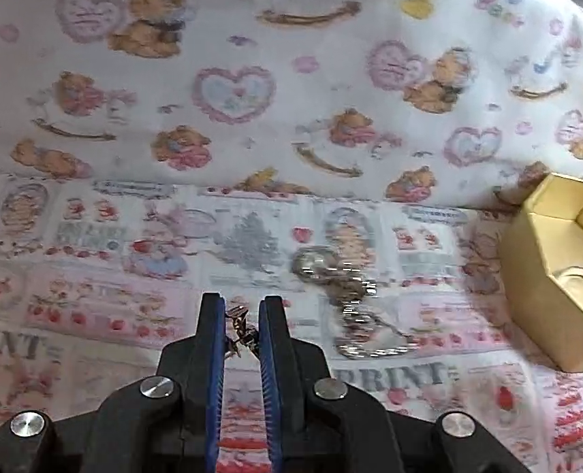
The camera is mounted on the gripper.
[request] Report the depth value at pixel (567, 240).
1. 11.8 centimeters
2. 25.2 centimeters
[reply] 2
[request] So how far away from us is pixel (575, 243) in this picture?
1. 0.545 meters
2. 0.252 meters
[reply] 2
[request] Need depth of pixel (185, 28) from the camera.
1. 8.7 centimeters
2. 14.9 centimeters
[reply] 2
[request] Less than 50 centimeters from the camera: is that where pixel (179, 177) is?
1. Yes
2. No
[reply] 1
